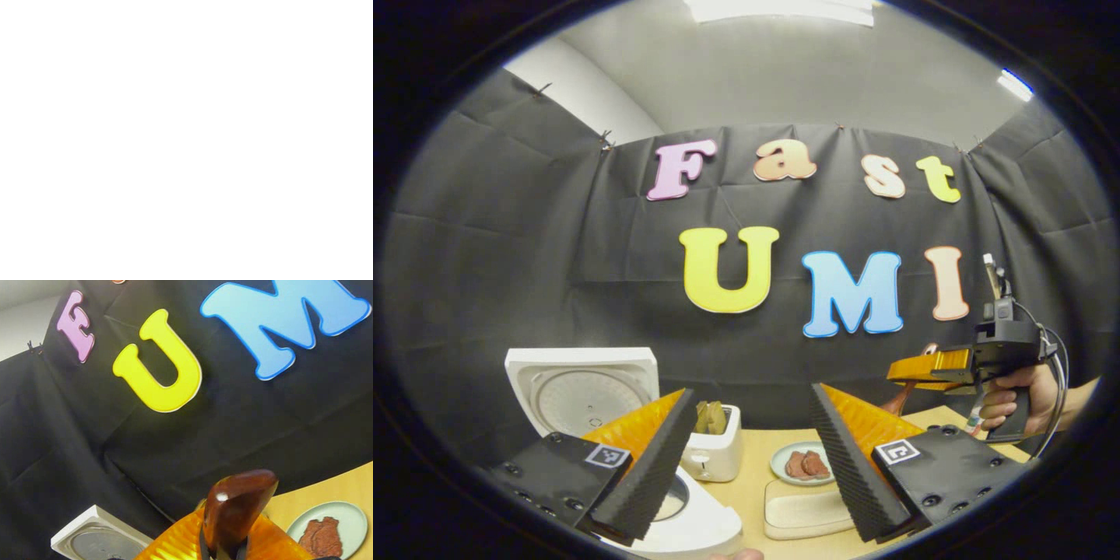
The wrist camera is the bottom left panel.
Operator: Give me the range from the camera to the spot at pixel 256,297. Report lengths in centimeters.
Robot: The camera is 41 centimeters from the spot at pixel 256,297.
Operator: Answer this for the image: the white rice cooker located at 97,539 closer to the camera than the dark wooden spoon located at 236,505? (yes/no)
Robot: no
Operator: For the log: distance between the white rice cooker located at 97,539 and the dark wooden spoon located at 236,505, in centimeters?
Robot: Straight line: 49 centimeters.
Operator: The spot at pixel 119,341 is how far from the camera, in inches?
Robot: 27 inches, roughly.
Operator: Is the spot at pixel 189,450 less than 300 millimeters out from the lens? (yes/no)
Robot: no
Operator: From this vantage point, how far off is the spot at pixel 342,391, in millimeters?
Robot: It's about 405 millimeters away.
